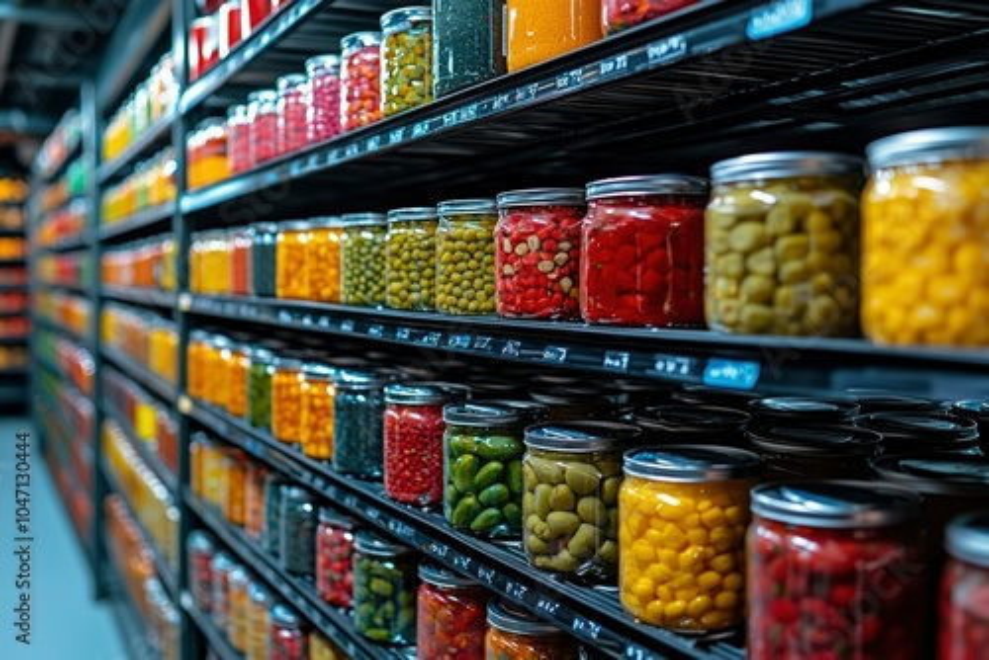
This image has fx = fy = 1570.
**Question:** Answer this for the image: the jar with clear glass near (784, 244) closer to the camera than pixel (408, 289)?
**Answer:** Yes.

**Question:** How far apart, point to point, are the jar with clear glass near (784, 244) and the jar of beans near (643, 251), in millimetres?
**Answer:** 150 millimetres.

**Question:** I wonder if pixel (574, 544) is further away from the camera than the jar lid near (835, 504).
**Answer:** Yes.

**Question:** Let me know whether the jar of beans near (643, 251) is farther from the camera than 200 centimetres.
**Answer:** No.

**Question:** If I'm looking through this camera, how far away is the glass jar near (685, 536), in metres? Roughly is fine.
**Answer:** 1.02 metres.

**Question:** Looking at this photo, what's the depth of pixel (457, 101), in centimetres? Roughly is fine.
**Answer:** 124 centimetres.

